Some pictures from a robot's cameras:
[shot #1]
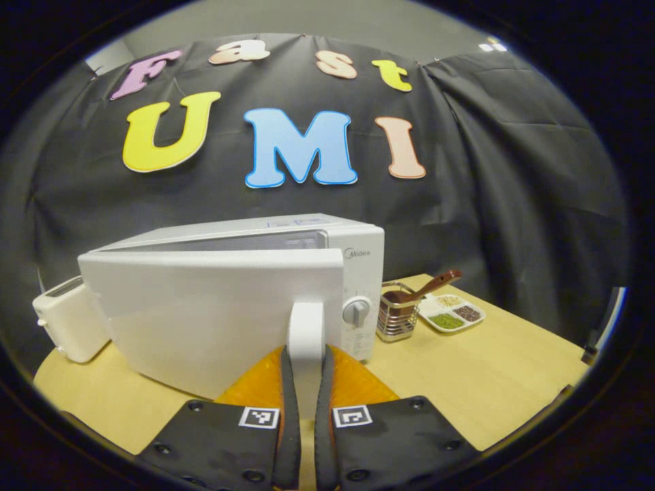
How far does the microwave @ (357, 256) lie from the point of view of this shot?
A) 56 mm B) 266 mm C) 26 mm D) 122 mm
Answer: B
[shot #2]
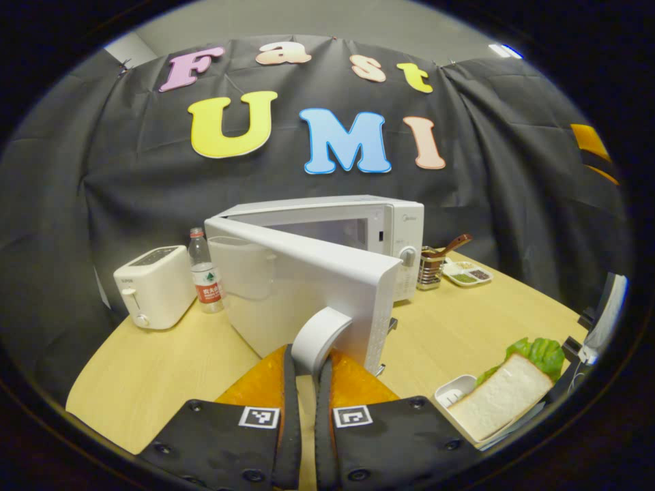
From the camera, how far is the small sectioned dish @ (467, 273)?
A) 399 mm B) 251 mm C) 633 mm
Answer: C
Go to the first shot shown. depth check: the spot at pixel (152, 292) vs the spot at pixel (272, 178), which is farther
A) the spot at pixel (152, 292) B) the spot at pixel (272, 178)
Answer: B
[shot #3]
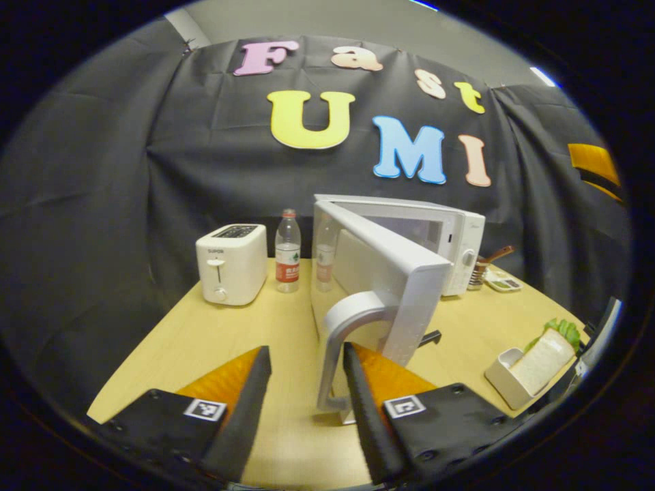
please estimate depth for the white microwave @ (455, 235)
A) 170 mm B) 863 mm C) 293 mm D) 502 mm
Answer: D
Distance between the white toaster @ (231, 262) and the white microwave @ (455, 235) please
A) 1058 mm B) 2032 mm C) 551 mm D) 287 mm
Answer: C
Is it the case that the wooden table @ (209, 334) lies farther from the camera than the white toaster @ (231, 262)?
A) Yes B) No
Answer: B
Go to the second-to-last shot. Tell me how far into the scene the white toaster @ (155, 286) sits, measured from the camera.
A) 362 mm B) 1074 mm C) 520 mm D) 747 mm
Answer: A
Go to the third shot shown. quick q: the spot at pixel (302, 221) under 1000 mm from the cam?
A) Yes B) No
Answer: A
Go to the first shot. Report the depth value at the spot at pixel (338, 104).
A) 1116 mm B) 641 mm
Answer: B
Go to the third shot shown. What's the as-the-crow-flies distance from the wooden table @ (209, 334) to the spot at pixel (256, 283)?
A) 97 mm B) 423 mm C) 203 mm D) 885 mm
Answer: C
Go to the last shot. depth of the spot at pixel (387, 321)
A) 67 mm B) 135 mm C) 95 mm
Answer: B
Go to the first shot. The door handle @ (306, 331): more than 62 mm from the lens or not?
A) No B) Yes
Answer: B
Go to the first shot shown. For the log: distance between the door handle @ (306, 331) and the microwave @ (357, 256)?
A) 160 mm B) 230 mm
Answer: A
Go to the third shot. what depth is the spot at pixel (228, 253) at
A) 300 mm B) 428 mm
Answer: B
